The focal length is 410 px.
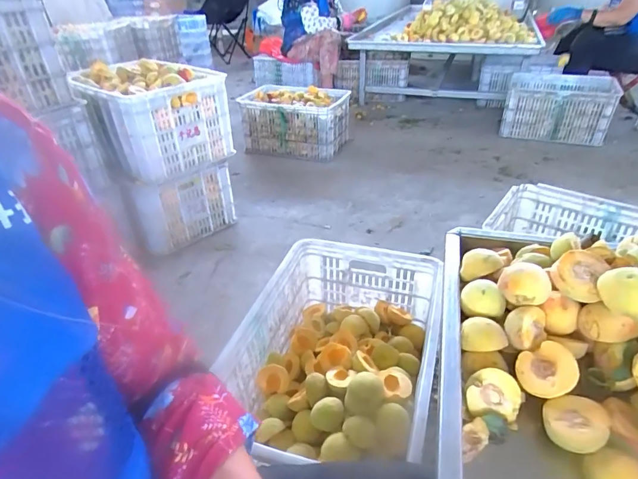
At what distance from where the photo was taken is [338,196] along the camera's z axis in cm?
180.6

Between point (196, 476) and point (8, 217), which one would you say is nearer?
point (8, 217)

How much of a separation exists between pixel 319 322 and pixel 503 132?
1769 mm

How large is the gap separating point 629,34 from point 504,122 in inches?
27.86

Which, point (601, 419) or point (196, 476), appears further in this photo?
point (601, 419)

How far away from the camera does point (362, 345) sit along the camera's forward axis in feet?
3.01

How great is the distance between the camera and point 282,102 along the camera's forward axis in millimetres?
2165

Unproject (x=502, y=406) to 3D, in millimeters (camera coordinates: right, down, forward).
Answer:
(204, 185, 456)

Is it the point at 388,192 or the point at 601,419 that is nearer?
the point at 601,419

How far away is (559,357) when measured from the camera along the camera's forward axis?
0.47 metres

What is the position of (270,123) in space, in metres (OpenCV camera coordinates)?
(-0.265, -0.633, 2.240)

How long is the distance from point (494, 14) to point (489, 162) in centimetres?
78.7

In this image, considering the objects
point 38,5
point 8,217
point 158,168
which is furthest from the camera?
point 158,168

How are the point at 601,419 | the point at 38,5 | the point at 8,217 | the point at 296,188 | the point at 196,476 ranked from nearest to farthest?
1. the point at 8,217
2. the point at 196,476
3. the point at 601,419
4. the point at 38,5
5. the point at 296,188

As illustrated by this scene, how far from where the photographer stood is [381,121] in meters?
2.58

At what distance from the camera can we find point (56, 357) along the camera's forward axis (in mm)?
211

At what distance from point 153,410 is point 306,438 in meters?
0.50

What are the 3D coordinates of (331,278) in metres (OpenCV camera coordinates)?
(0.033, 0.101, 1.064)

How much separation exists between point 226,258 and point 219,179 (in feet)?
0.98

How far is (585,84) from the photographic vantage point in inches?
85.36

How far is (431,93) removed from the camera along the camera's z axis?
2570 mm

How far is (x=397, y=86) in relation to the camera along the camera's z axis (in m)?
2.72

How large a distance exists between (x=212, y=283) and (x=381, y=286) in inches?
25.98
